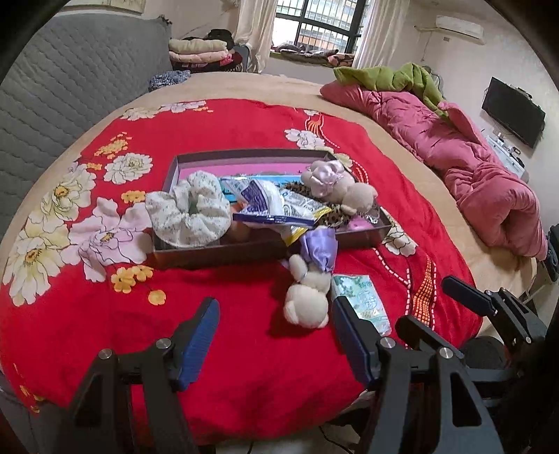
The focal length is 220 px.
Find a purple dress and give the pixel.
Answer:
[319,249]

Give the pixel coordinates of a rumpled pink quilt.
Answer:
(472, 175)

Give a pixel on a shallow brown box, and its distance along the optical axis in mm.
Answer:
(217, 253), 213 mm

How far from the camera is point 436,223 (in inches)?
14.44

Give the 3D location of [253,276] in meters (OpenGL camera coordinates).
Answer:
(-0.026, -0.035, -0.231)

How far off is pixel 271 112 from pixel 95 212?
0.551 meters

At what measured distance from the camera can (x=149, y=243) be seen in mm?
229

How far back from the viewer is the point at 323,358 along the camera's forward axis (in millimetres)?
186

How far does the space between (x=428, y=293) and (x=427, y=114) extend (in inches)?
37.12

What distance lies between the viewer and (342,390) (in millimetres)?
168

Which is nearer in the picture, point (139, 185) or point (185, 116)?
point (139, 185)

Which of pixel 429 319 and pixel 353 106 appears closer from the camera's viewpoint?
pixel 429 319

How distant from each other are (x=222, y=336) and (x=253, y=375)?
47mm

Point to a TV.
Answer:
[514, 112]

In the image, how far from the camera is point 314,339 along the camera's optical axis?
0.198m

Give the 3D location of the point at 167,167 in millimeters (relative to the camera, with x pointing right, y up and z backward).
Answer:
(-200, 140, -337)

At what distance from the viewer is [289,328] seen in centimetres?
20.2

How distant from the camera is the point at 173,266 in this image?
0.692 ft

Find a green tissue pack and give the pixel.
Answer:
[360, 300]

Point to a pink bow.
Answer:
(326, 174)

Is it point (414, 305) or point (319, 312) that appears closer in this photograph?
point (319, 312)

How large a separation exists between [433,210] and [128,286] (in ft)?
1.838

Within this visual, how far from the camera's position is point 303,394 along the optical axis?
0.162m
